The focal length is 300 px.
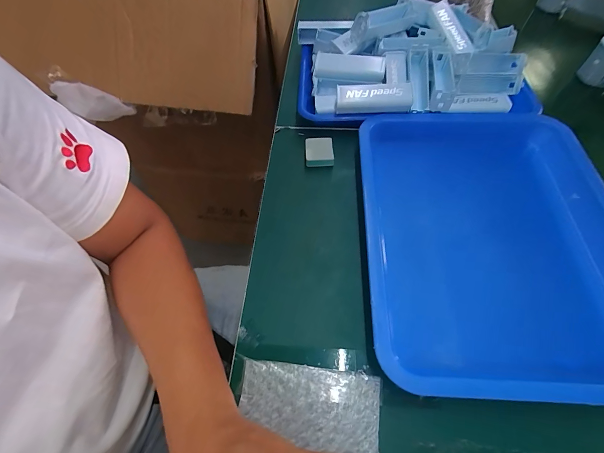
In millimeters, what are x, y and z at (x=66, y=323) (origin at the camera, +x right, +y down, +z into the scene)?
(-204, 84, 257)

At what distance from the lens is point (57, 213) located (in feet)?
0.783

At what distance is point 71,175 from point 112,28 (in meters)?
0.391

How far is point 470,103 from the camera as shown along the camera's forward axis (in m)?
0.429

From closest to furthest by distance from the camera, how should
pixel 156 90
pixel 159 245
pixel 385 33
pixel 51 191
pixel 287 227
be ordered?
pixel 51 191 < pixel 159 245 < pixel 287 227 < pixel 385 33 < pixel 156 90

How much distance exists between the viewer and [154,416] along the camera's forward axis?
35.8cm

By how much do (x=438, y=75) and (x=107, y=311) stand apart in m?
0.552

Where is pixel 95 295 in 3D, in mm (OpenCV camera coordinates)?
(-197, 65, 283)

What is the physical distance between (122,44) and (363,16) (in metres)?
0.392

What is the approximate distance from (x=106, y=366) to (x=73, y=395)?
30mm

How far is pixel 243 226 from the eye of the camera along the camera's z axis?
1269 mm

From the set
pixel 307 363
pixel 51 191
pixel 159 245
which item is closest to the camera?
pixel 51 191

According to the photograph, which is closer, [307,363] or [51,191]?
[51,191]

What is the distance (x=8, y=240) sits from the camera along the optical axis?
7.75 inches

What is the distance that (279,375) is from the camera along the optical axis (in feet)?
0.901

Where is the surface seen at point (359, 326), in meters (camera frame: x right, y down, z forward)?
(0.057, 0.100, 0.297)

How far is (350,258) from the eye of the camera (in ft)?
1.130

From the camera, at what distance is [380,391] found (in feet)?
0.869

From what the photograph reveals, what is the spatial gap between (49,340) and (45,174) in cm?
13.6

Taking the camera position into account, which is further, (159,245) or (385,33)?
(385,33)

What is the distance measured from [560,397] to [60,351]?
1.343 feet

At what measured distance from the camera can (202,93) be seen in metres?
0.507
